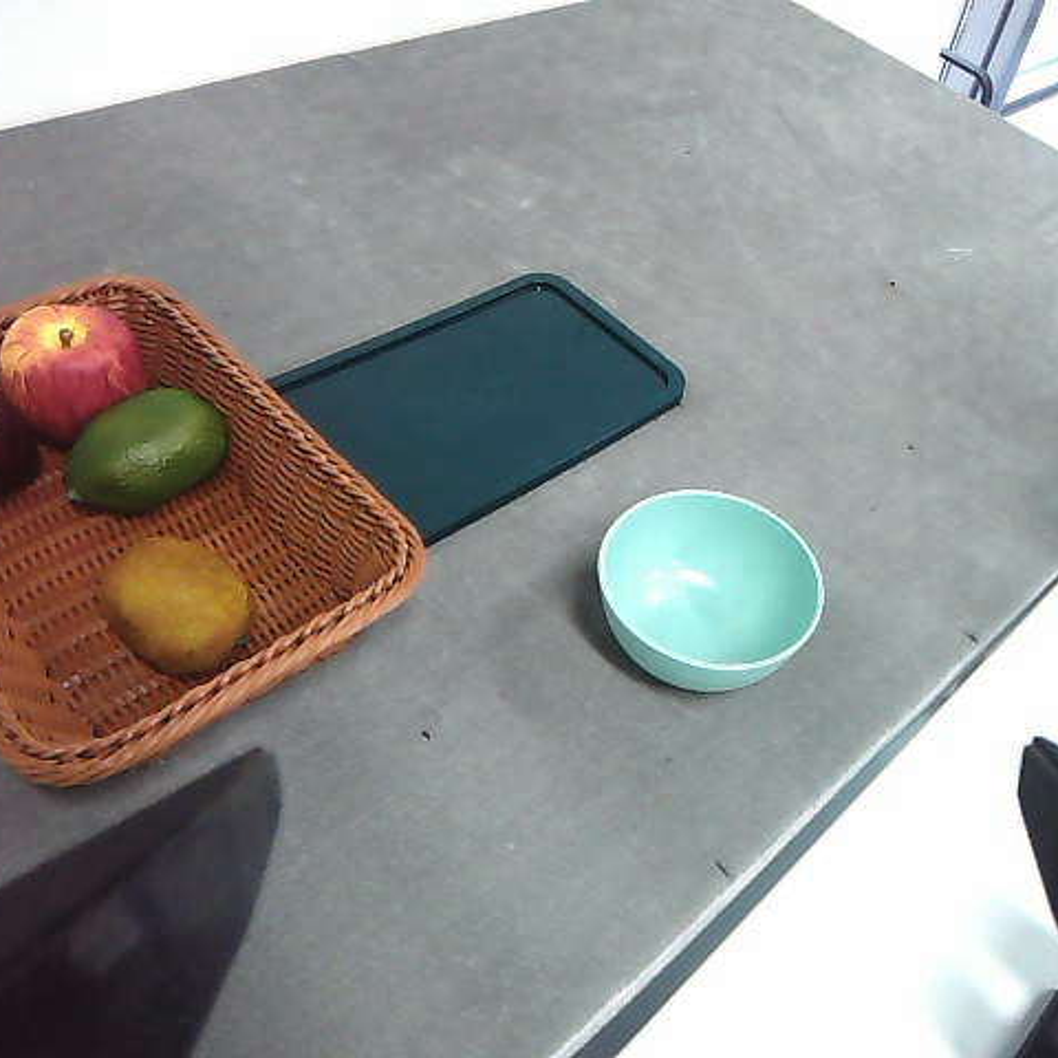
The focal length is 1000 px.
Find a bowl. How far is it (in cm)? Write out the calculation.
Location: (710, 587)
Opposite edges: (710, 492), (710, 693)
Apparent size = 693 - 492 = 201 px
Actual size ~ 11.5 cm
Distance from the camera = focal length * actual size / apparent size = 1000 * 11.5 / 201 = 57.2 cm
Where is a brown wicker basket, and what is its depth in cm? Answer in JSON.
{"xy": [263, 552], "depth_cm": 54.3}
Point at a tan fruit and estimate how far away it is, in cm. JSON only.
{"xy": [175, 602], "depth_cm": 45.9}
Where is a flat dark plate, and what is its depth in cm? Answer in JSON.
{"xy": [483, 397], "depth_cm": 66.2}
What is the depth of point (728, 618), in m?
0.564
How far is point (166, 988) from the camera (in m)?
0.099
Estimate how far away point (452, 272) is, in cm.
75.1
